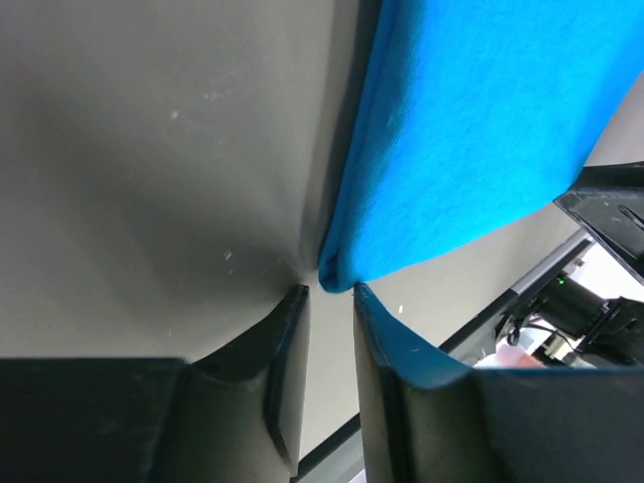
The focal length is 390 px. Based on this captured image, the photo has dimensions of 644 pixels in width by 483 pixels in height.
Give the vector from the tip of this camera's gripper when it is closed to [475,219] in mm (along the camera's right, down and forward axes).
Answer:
(71, -30, 42)

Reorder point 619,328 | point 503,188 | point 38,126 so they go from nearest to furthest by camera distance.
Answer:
1. point 38,126
2. point 503,188
3. point 619,328

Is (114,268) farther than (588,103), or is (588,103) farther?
(588,103)

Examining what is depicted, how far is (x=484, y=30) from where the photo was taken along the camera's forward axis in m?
0.113

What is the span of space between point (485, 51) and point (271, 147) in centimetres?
7.5

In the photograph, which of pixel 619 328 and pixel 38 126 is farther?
pixel 619 328

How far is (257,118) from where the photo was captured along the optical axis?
0.300 feet

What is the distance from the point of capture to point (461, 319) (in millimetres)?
345

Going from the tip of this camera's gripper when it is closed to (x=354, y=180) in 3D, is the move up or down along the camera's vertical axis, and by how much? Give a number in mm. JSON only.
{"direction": "up", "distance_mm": 38}

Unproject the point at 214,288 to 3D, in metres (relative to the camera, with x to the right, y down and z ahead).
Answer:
(-0.033, 0.014, 0.117)

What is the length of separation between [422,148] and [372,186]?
0.85 inches

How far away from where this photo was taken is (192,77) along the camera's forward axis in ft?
0.251

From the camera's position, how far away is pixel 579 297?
46.5cm

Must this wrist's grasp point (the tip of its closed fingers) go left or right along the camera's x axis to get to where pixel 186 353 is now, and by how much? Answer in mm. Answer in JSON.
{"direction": "left", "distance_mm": 46}

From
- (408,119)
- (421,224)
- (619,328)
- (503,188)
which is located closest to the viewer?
(408,119)

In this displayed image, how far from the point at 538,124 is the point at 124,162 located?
173 mm

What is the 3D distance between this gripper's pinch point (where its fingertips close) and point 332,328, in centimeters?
4.3

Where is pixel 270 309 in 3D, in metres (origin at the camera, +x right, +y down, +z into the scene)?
(-0.021, 0.024, 0.142)

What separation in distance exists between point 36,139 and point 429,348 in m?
0.084

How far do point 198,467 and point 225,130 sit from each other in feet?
0.233

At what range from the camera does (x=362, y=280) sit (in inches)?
6.00

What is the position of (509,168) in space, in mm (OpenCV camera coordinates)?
(86, -35, 184)

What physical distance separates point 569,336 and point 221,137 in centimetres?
52.4

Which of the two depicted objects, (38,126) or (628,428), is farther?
(38,126)

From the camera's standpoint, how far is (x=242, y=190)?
0.101 metres

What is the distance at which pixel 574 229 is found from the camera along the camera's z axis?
452mm

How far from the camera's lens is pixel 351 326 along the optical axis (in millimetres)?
198
